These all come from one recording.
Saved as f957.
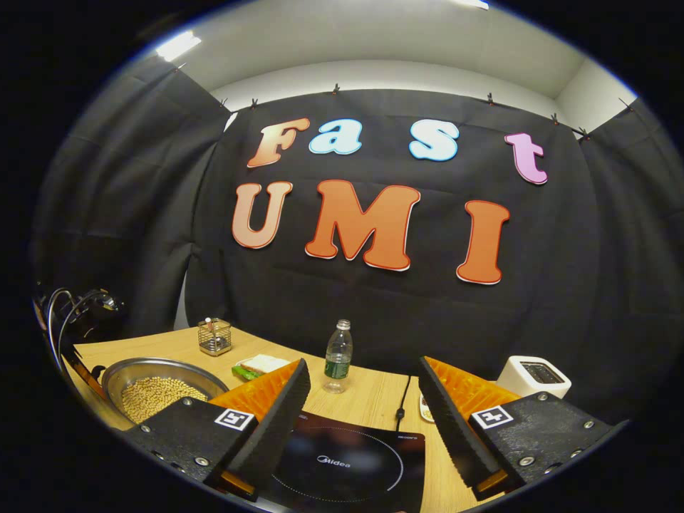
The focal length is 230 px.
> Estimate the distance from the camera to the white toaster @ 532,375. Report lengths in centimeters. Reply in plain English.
30.4 centimeters or so.
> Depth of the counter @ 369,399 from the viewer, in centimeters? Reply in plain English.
I'd say 48.3 centimeters.
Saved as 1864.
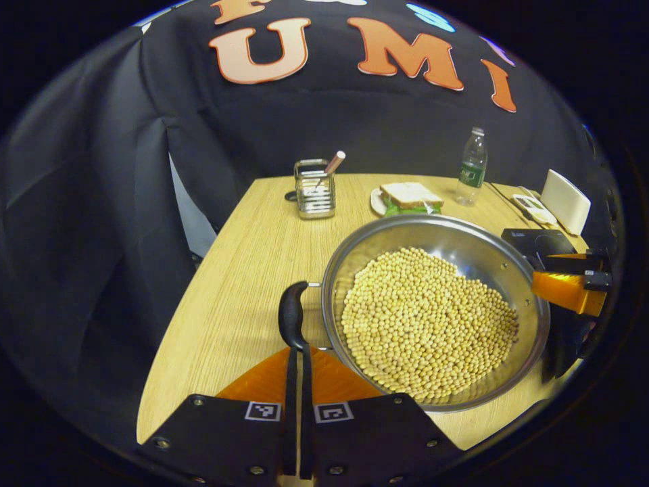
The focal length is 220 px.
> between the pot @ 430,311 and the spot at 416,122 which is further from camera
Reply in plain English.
The spot at 416,122 is deeper.
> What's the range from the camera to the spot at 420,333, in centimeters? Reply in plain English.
18.5 centimeters from the camera.
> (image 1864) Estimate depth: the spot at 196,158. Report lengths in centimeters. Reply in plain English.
Around 53.5 centimeters.
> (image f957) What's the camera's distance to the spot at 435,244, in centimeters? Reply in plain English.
The spot at 435,244 sits about 66.3 centimeters away.
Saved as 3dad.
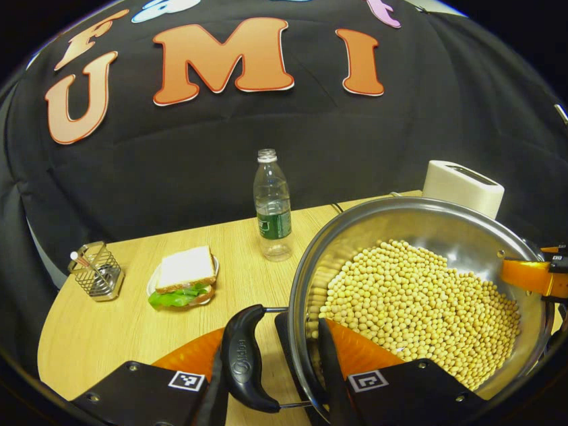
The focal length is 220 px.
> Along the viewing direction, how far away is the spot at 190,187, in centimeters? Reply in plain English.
51.9 centimeters, roughly.
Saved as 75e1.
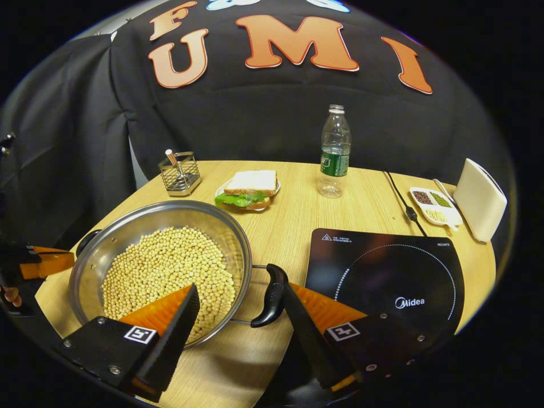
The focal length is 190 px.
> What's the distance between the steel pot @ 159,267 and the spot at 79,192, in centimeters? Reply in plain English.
Somewhere around 83.1 centimeters.
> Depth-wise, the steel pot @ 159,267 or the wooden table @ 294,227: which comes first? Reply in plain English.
The steel pot sits closer.
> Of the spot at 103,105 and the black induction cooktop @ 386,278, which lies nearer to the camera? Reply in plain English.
The nearer one is the black induction cooktop @ 386,278.
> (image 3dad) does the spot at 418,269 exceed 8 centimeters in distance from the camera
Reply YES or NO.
YES
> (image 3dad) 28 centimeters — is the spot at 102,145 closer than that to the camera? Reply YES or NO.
NO
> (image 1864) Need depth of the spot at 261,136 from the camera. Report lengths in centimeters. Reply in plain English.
Depth: 56.3 centimeters.
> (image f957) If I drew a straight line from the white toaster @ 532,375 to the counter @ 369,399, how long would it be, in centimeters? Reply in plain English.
About 40.1 centimeters apart.
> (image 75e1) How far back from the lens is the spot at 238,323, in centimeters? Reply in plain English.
Close to 18.4 centimeters.
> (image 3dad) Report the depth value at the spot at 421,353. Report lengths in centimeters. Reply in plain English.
Estimated at 11.3 centimeters.
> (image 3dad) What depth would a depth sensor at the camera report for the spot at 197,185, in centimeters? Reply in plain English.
Roughly 52.0 centimeters from the viewpoint.
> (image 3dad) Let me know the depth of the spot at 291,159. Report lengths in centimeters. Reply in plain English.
Maybe 52.0 centimeters.
